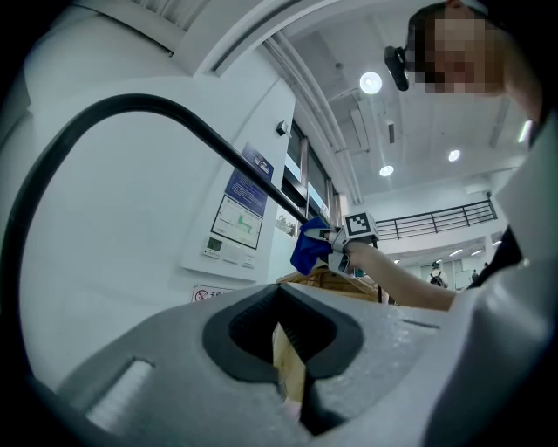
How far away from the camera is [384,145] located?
3.160 m

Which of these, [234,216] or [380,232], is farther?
[380,232]

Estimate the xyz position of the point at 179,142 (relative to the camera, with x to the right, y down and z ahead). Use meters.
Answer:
(-0.478, -0.377, 0.482)

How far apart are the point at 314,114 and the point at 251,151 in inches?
115.82

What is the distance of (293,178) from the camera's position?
71.28 inches

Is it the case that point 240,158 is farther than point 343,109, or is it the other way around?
point 343,109

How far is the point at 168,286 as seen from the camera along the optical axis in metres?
0.407

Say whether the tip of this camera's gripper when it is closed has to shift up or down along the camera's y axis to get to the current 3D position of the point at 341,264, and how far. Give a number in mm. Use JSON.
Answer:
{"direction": "down", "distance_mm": 52}

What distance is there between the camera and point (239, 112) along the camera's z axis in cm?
81.7

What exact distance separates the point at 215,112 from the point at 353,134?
13.936ft

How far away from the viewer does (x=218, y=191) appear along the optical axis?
62.2cm

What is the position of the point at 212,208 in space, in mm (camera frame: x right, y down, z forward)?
(-320, -64, 587)

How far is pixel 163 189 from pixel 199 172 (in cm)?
18.7

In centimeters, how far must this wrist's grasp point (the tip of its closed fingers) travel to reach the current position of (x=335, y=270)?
23.4

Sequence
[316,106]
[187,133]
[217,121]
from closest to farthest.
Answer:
[187,133] < [217,121] < [316,106]

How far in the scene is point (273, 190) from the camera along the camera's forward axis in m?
0.275

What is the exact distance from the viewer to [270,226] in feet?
2.946

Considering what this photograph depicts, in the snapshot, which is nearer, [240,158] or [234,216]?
[240,158]

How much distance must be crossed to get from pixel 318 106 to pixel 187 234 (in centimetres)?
354.3

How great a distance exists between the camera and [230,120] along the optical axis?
0.743 meters

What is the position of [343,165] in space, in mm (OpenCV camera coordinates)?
(2038, -1804, 3793)

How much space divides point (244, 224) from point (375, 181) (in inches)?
224.59

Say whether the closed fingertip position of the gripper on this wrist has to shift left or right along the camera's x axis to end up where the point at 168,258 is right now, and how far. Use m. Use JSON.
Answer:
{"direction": "left", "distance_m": 0.453}

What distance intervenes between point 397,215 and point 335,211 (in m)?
2.546

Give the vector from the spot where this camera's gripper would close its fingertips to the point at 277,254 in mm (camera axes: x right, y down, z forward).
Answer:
(-28, 320, 1360)

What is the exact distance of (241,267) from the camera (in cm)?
66.0

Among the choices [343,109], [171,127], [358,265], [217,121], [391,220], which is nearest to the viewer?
[358,265]
